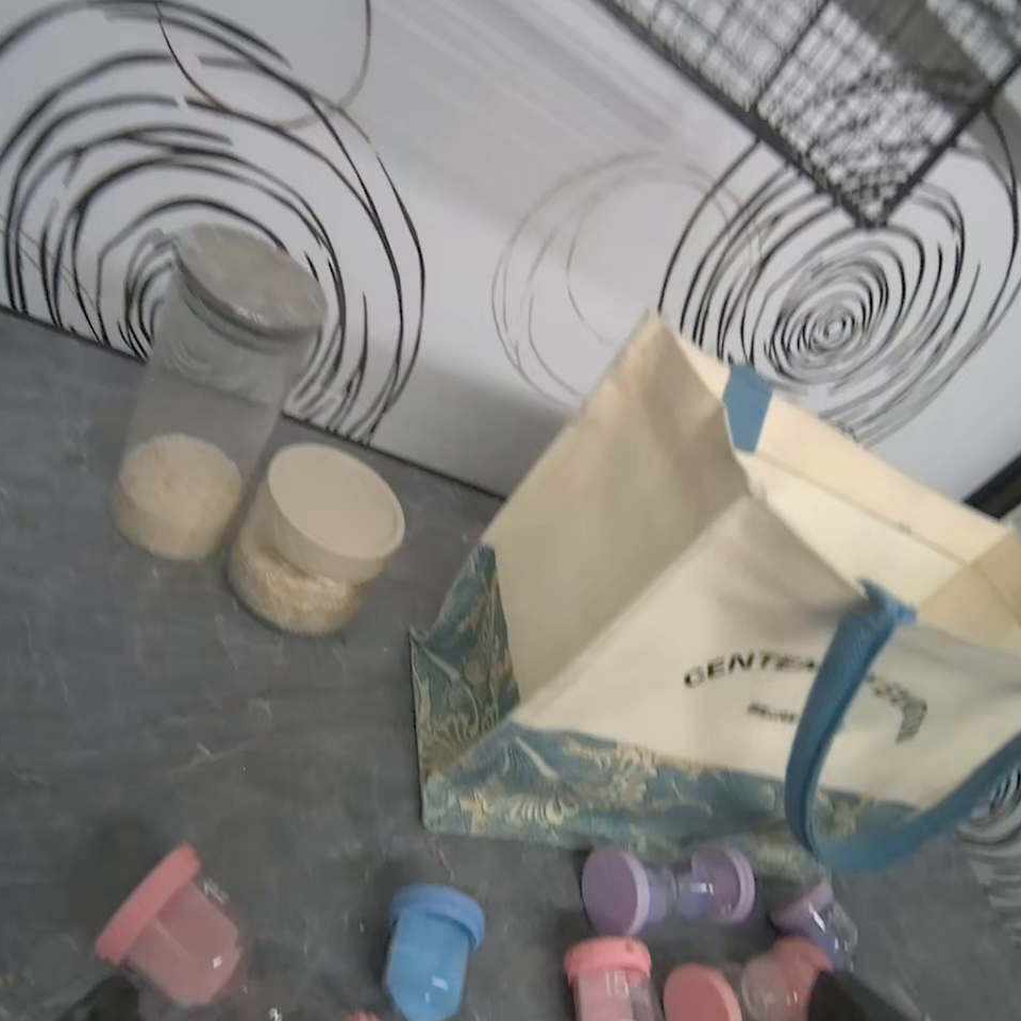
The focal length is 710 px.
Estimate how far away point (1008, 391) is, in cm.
67.6
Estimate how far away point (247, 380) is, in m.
0.327
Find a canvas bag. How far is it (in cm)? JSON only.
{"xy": [750, 647], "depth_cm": 30.4}
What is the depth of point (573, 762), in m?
0.347
